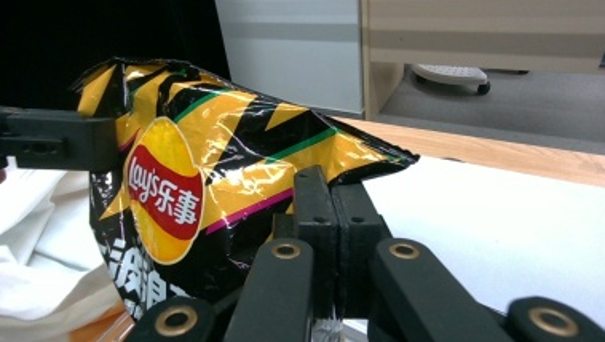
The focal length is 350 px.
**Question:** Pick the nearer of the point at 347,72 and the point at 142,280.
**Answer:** the point at 142,280

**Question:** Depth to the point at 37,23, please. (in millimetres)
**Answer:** 1172 millimetres

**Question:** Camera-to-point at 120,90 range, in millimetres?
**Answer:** 169 millimetres

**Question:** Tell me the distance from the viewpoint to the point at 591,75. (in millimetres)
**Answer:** 1818 millimetres

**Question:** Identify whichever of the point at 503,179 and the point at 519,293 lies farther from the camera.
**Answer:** the point at 503,179

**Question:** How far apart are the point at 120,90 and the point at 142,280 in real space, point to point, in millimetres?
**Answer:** 93 millimetres

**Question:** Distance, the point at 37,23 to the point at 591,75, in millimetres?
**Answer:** 2493 millimetres

